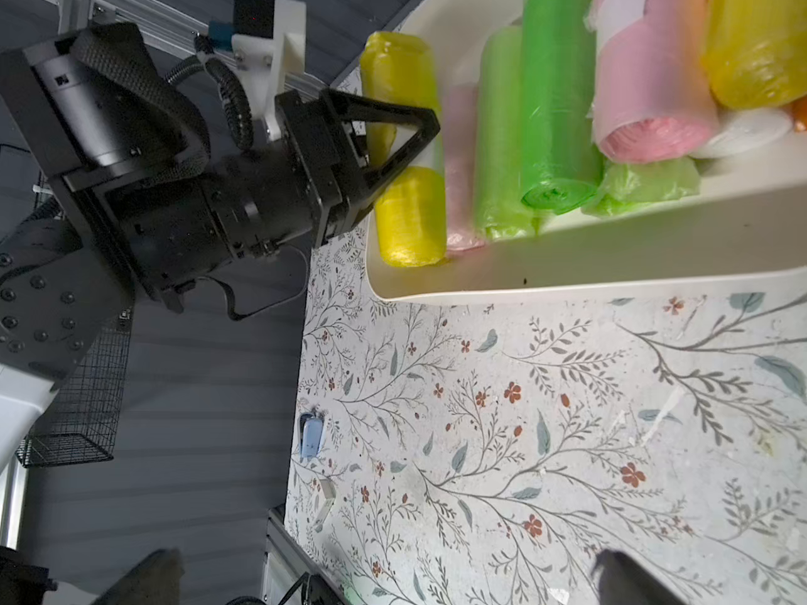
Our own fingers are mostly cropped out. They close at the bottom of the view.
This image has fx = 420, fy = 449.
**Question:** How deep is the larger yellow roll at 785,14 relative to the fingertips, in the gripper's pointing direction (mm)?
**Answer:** around 133 millimeters

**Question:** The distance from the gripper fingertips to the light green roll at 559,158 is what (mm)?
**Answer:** around 225 millimeters

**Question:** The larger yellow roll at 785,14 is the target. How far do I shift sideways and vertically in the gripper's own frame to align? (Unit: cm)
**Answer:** right by 14.8 centimeters and up by 11.8 centimeters

